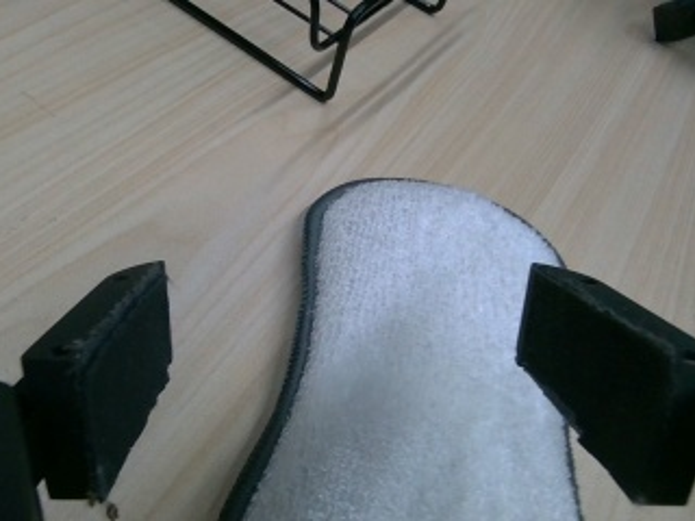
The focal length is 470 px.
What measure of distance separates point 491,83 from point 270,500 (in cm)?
22.1

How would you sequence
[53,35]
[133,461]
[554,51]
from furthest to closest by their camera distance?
[554,51] > [53,35] > [133,461]

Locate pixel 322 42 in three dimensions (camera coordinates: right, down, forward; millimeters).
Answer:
(-12, -103, 221)

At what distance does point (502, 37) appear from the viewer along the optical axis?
27.6 centimetres

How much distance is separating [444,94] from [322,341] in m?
0.146

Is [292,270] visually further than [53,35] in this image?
No

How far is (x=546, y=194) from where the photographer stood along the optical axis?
0.218 metres

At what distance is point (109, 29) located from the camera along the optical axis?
0.203 metres

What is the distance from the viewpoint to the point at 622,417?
7.6 cm

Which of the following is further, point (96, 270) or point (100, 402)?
point (96, 270)

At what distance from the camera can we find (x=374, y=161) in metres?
0.202

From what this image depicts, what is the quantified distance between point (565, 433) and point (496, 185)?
0.103m

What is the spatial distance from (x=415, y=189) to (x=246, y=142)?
7.1 centimetres

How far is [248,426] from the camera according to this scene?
0.136 meters

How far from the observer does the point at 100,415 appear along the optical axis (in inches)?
2.52

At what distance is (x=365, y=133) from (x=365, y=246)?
60 millimetres

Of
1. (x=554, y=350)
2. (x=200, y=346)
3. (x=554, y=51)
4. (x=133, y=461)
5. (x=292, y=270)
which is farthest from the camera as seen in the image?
(x=554, y=51)

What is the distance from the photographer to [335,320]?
0.160 meters

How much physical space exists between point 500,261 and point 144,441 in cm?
14.0

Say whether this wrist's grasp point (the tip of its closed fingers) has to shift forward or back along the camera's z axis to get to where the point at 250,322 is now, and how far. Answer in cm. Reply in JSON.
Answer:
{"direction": "forward", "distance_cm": 3.8}

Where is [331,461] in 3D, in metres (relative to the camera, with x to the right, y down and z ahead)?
(-0.005, 0.059, 0.138)

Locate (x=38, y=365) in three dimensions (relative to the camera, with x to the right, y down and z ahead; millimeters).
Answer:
(-41, 14, 59)

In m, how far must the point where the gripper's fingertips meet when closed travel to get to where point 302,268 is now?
0.055

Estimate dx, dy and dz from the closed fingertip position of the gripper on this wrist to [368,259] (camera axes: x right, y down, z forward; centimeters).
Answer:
(0.8, -0.8, 6.0)

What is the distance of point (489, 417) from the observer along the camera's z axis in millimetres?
157

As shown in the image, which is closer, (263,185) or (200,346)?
(200,346)

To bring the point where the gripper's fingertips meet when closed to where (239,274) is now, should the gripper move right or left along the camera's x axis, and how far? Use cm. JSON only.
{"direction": "left", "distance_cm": 3.6}
